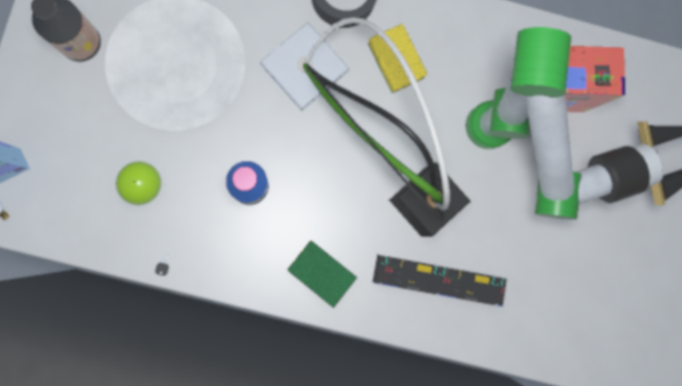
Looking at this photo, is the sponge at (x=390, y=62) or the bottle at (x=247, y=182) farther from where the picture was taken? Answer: The sponge.
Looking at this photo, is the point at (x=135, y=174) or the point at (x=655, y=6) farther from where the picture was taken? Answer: The point at (x=655, y=6).
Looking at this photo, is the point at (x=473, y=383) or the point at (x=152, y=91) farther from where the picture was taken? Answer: The point at (x=473, y=383).
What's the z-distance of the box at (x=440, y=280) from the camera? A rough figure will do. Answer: 1088 mm.
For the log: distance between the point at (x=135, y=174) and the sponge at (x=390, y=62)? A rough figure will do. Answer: 416 mm.
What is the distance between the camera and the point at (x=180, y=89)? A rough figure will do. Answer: 1109 mm.
